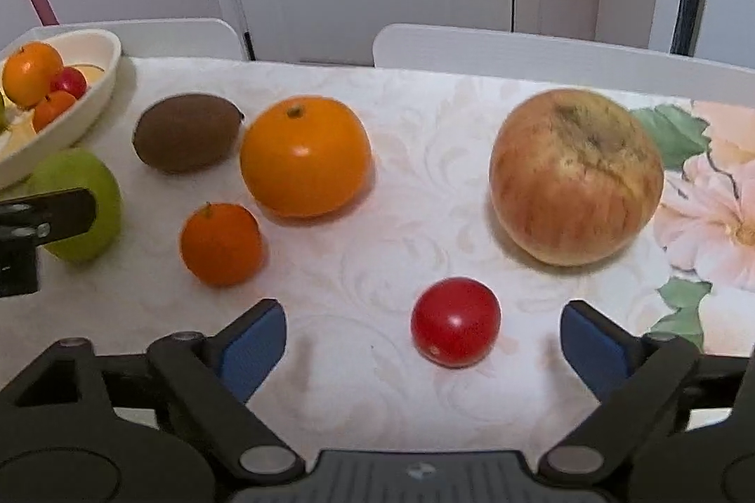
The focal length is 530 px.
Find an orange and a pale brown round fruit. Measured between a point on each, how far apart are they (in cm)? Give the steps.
Orange: at (305, 153), depth ≈ 22.1 cm
Pale brown round fruit: at (574, 166), depth ≈ 17.8 cm
Gap in the image plane ≈ 10.3 cm
Depth gap = 22.1 - 17.8 = 4.3 cm
Straight-line distance = √(gap in the image plane² + depth gap²) = √(10.3² + 4.3²) = 11.2 cm
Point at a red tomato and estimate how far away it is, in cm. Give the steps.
Pixel: (456, 317)
Edge pixels: (455, 277), (455, 367)
Apparent span = 367 - 277 = 90 px
True span ≈ 3.2 cm
Depth = focal length · true span / apparent span = 530 · 3.2 / 90 = 18.8 cm
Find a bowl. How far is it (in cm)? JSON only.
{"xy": [16, 166], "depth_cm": 26.3}
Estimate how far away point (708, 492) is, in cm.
4.6
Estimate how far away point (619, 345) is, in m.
0.103
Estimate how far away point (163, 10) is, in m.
1.171
